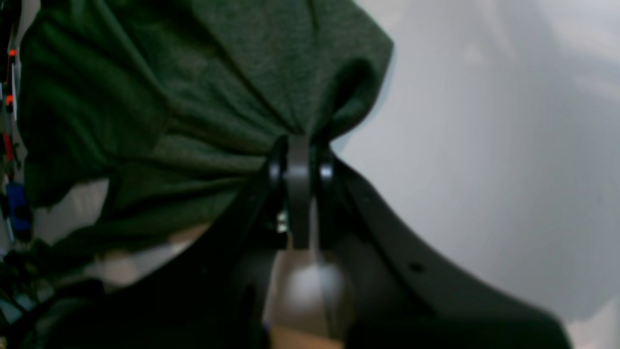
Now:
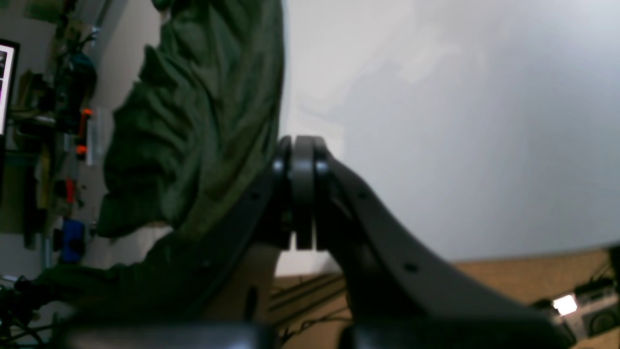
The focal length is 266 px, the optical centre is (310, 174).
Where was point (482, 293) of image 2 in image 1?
on the gripper
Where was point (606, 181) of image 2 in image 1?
out of view
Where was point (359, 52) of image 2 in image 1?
out of view
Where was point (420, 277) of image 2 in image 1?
on the gripper
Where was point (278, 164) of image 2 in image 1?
on the gripper
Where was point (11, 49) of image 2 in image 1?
out of view
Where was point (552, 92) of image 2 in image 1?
out of view
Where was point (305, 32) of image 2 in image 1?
out of view
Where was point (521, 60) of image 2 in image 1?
out of view
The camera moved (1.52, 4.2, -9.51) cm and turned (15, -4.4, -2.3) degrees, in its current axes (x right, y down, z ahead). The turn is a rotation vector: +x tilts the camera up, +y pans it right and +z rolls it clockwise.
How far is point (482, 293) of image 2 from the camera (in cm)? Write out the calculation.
Same point in image 1: it moves with the camera, so can't triangulate
Depth by eye ≈ 5.1 cm
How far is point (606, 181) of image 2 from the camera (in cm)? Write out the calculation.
Same point in image 1: out of view, so can't triangulate
Depth by eye ≈ 10.9 cm
